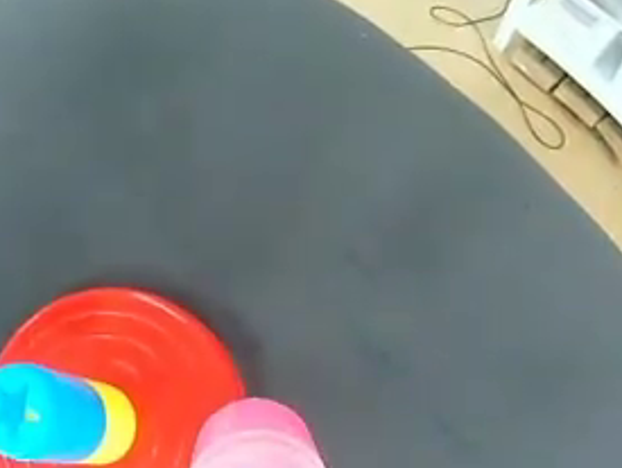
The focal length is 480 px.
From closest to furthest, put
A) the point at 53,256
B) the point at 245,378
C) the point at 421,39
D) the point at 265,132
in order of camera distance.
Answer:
the point at 245,378
the point at 53,256
the point at 265,132
the point at 421,39

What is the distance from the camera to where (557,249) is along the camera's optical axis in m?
0.33

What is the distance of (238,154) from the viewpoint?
34.7 cm

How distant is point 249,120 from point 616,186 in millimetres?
1311

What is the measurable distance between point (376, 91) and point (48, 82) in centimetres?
28.6

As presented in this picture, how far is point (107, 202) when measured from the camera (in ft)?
1.07

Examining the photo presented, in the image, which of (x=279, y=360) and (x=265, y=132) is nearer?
(x=279, y=360)

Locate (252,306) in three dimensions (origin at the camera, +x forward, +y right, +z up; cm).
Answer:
(30.0, -3.7, -4.6)

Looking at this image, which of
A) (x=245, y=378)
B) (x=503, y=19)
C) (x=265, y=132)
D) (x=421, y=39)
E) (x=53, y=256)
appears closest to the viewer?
(x=245, y=378)

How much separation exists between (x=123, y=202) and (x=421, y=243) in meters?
0.21

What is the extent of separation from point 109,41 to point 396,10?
51.83 inches

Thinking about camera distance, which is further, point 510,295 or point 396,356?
point 510,295

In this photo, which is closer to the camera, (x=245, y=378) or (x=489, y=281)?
(x=245, y=378)

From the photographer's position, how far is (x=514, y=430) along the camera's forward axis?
0.906 feet

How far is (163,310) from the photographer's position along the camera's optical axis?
272 mm

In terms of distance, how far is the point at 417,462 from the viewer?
26.5cm

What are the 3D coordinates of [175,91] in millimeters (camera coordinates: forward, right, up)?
(370, -107, 120)

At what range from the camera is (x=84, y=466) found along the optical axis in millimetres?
226

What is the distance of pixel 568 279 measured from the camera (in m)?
0.33

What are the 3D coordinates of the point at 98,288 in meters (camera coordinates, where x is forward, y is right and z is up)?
(0.298, -0.142, -0.033)

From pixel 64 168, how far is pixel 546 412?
395mm

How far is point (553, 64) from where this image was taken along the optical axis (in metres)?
1.35

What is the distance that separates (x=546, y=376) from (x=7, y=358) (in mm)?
360
